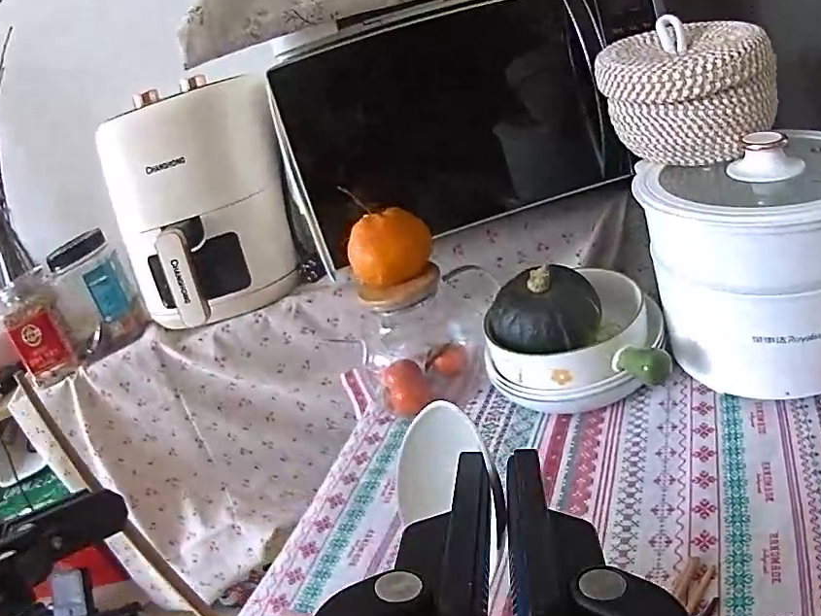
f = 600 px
From which side should air be blown at the dark squash to move it away from the photo's middle, right or left? -> left
If the camera pans left, will the white Royalstar pot at <759, 244> drift toward the middle of the frame? -> no
If this photo were printed and then turned round through a full circle, which side would the dark squash be on, left or right? -> right
